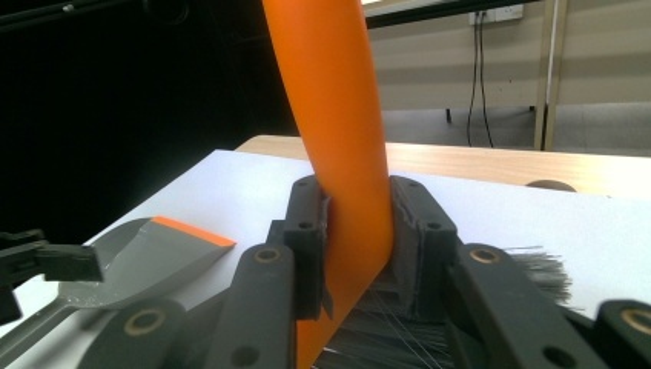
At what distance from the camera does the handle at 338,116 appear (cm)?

8.1

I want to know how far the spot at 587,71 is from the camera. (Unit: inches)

45.4

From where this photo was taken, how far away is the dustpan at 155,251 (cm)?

42.0

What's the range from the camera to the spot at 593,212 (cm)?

29.1

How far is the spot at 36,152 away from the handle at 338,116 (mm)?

1057

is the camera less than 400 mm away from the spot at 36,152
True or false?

False.

